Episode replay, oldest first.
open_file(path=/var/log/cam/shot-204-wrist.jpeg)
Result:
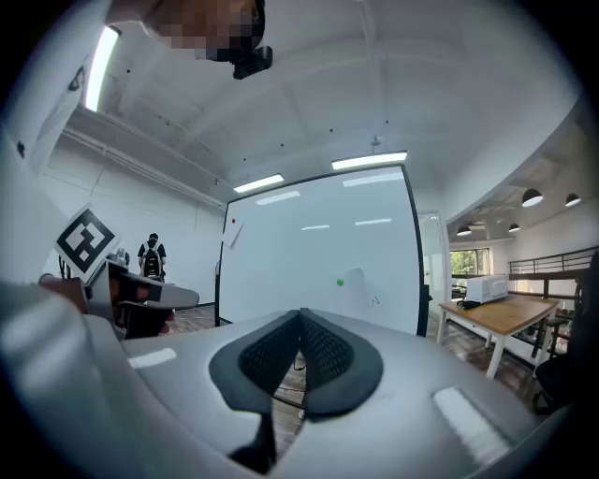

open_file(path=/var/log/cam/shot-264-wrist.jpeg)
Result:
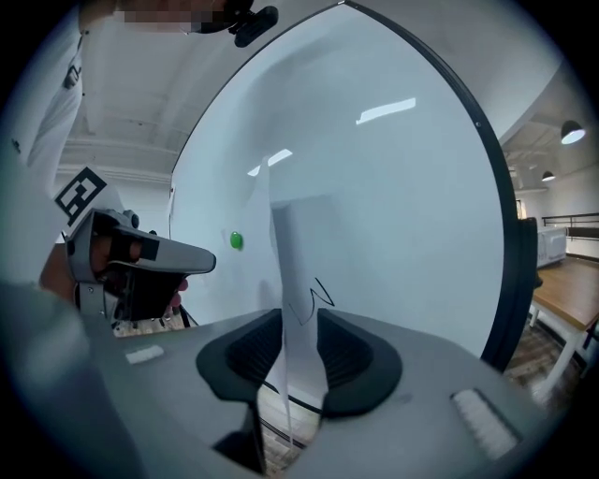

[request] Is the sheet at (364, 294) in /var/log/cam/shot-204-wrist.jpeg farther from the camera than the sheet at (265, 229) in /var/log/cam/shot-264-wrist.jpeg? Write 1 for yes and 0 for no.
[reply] 1
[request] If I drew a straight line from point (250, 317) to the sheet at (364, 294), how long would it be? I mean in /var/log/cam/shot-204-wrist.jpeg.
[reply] Approx. 0.633m
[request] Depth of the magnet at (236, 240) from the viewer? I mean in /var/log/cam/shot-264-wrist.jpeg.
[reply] Approx. 0.228m
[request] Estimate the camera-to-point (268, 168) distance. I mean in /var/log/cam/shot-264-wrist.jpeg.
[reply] Approx. 0.191m
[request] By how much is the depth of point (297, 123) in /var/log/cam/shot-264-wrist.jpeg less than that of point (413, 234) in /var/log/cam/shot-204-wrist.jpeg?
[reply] 0.337m
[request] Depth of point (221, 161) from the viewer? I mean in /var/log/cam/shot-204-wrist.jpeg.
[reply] Approx. 2.943m
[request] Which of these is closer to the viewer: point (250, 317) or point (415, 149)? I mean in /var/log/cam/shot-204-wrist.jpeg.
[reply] Point (250, 317)
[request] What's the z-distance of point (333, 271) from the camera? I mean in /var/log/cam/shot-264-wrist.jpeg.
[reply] Approx. 0.148m
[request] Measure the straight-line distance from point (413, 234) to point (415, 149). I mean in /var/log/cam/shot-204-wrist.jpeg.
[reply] Approx. 3.247m
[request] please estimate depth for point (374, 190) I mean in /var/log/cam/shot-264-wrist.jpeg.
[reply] Approx. 0.121m
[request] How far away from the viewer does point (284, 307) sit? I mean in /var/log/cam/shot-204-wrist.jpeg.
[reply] Approx. 0.667m
